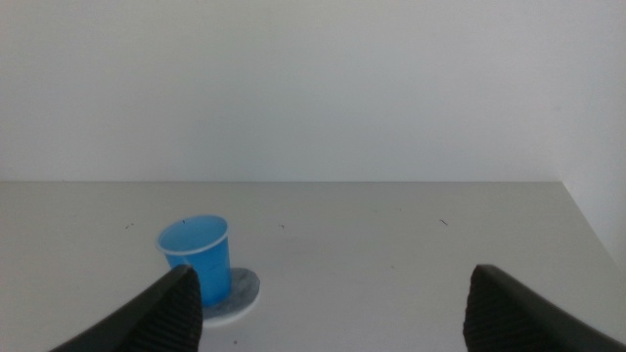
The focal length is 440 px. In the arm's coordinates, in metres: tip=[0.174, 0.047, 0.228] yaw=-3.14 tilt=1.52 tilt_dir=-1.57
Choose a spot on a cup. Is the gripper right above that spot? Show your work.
Cup: at (192, 242)
Spot straight below the gripper: below the picture
Error right in the picture ≈ -0.141 m
Error up in the picture ≈ 0.277 m
Picture right, in the arm's axes = (cos(yaw), sin(yaw)) = (cos(-3.14), sin(-3.14)) = (-1.000, -0.002)
Picture up, in the arm's axes = (-sin(yaw), cos(yaw)) = (0.002, -1.000)
Move = error right × picture right + error up × picture up = -0.141 × (-1.000, -0.002) + 0.277 × (0.002, -1.000) = (0.142, -0.277) m
New position = tip + move = (0.174, 0.047) + (0.142, -0.277) = (0.316, -0.230) m
Length of the move = √(0.142² + (-0.277)²) = 0.311 m
Lined up (within 0.02 m)? 0.311 ≥ 0.02, so no
